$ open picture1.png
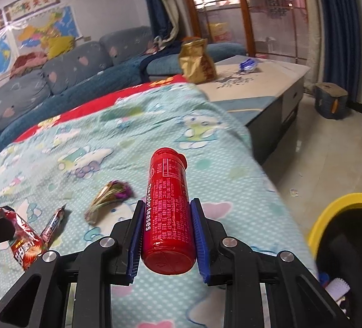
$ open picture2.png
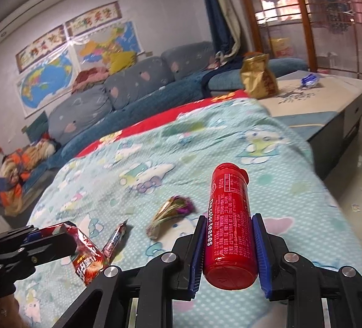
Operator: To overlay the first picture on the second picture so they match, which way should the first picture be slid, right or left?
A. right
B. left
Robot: A
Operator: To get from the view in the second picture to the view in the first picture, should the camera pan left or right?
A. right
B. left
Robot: A
